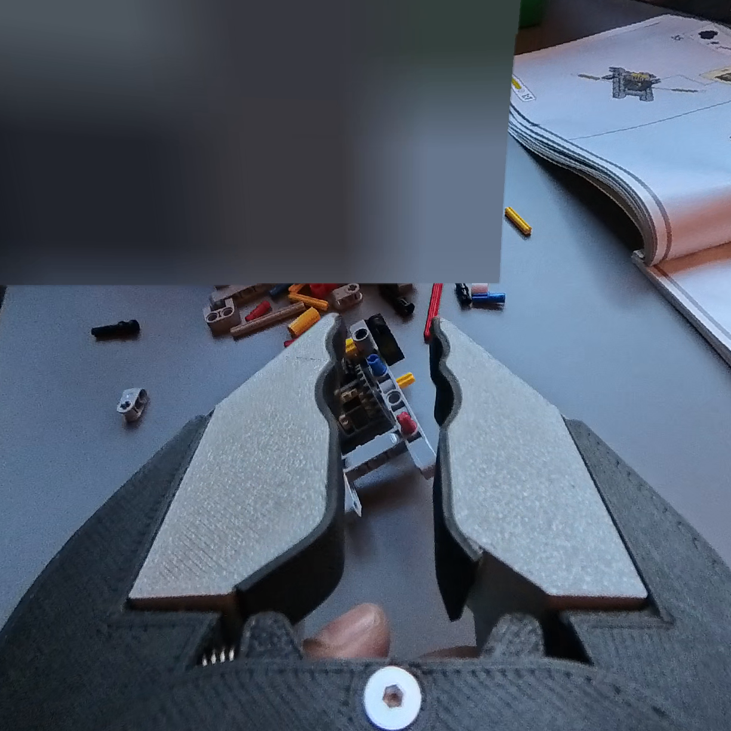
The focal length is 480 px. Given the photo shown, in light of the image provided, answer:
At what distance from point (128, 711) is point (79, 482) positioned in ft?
0.62

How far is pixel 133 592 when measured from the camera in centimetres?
6.5

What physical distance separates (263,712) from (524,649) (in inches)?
1.19

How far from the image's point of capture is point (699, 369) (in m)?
0.19

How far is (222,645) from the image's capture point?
0.06 meters

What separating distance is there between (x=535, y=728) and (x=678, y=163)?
270mm

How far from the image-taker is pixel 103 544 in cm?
7.1

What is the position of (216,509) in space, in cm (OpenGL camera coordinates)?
(-2.3, -2.3, -7.6)

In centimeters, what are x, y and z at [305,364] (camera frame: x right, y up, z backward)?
(-1.4, 0.0, -11.2)

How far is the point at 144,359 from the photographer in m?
0.25

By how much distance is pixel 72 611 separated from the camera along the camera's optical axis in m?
0.06

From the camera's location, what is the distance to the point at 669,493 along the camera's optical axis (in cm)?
16.4

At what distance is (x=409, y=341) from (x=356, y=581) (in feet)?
0.36

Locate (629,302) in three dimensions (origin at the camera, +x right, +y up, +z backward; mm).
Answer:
(123, 29, -218)

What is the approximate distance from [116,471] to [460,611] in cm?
15.3

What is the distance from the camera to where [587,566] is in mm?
66

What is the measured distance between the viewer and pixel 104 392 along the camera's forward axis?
9.48 inches
